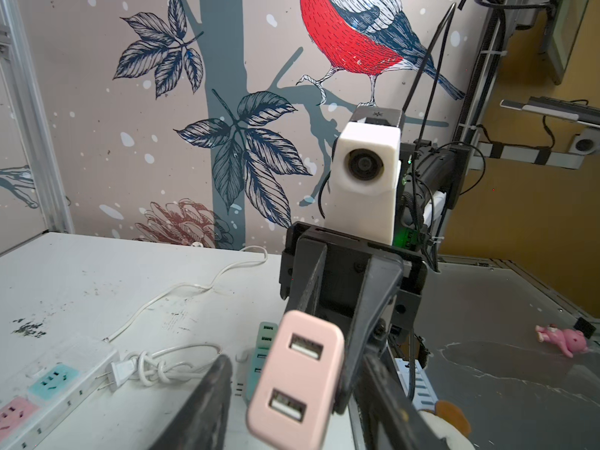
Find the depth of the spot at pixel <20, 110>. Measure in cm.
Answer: 55.6 cm.
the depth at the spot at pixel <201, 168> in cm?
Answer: 62.3 cm.
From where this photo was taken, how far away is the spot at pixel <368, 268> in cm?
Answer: 15.1 cm.
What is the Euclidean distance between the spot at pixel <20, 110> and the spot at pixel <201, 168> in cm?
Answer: 41.3 cm.
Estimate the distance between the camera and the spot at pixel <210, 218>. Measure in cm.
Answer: 68.4 cm.
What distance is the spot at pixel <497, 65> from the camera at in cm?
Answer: 52.2 cm.
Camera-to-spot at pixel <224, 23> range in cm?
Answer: 49.2 cm.
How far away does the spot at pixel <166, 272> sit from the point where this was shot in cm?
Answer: 54.4 cm.
